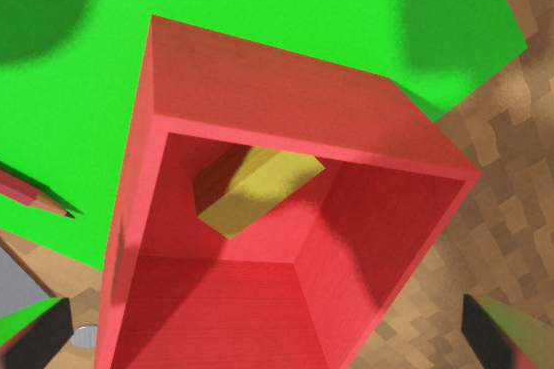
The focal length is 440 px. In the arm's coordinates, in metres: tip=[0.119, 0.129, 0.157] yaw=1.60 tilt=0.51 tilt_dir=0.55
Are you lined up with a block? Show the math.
Block: pixel (248, 185)
Where the gripper would land: (215, 109)
Offset right in the image: about 0.008 m
Offset up in the image: about -0.024 m
Image right, in the arm's axes = (cos(yaw), sin(yaw)) = (cos(1.60), sin(1.60)) = (-0.029, 1.000)
Image up, in the arm's axes = (-sin(yaw), cos(yaw)) = (-1.000, -0.029)
Move = offset right * image right + offset up * image up = 0.008 * (-0.029, 1.000) + (-0.024) * (-1.000, -0.029) = (0.024, 0.009) m
Target = tip + move = (0.119, 0.129) + (0.024, 0.009) = (0.143, 0.138) m
Length of the move = sqrt(0.024^2 + 0.009^2) = 0.026 m
Lined up (within 0.02 m)? 0.026 >= 0.02, so no
